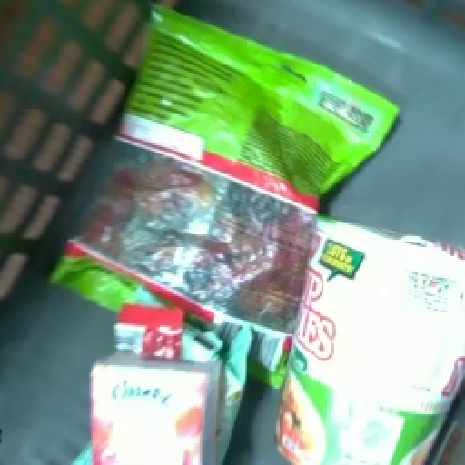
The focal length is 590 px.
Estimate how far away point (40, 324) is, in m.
0.317
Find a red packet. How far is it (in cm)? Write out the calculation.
Pixel: (148, 331)
Endpoints: (115, 329), (180, 334)
Size in pixels = √((180 − 115)² + (334 − 329)²) = 65 px
True size ≈ 2.9 cm
Depth = focal length × true size ÷ size in pixels = 590 × 2.9 ÷ 65 = 26.3 cm
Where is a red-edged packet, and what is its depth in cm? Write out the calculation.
Pixel: (155, 415)
Endpoints: (93, 441), (213, 444)
Size in pixels = √((213 − 93)² + (444 − 441)²) = 120 px
True size ≈ 4.9 cm
Depth = focal length × true size ÷ size in pixels = 590 × 4.9 ÷ 120 = 24.1 cm
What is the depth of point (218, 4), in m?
0.320
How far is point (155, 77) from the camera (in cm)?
30.2
